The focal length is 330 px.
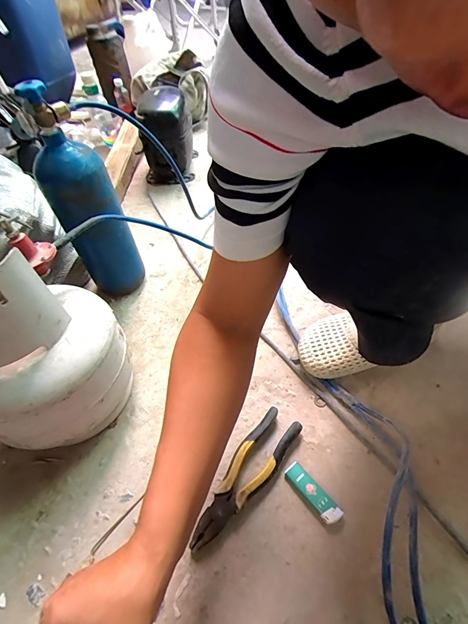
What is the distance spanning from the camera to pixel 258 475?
0.428m

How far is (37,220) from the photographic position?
22.74 inches

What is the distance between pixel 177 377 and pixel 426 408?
387 mm

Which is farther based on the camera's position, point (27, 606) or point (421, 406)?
point (421, 406)

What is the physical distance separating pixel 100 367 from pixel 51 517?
0.205 m

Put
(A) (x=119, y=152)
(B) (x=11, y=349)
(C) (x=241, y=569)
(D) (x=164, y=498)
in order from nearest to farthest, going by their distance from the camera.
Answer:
(D) (x=164, y=498), (B) (x=11, y=349), (C) (x=241, y=569), (A) (x=119, y=152)

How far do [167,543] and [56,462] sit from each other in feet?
0.938

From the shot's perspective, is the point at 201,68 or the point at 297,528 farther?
the point at 201,68

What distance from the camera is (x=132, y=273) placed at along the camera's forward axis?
0.653 m

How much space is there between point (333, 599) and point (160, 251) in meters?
0.687

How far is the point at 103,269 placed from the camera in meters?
0.623

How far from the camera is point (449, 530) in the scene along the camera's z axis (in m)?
0.388

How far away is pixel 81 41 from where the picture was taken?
1.778 metres

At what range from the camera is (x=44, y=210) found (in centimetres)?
60.1

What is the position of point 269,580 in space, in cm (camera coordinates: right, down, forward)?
(3.9, 30.3, 36.8)

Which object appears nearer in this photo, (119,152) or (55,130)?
(55,130)

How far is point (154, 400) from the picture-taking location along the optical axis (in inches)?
20.38

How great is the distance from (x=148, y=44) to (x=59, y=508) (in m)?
1.466

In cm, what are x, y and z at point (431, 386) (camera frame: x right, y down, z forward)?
(30.6, 11.5, 50.7)

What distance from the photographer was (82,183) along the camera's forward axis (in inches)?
19.52

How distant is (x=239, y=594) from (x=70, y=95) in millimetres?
1756

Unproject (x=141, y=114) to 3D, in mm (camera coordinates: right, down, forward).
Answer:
(-233, -500, 827)

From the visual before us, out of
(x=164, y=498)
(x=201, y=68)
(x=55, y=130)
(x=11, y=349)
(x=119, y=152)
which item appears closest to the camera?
(x=164, y=498)
